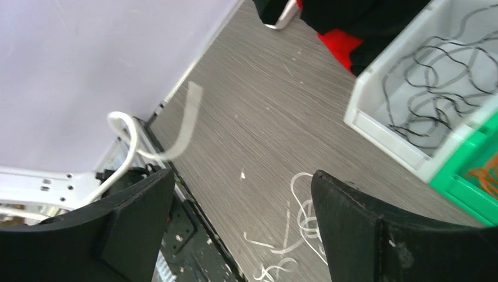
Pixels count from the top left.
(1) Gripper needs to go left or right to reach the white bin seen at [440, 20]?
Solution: right
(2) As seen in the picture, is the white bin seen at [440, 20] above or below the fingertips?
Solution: above
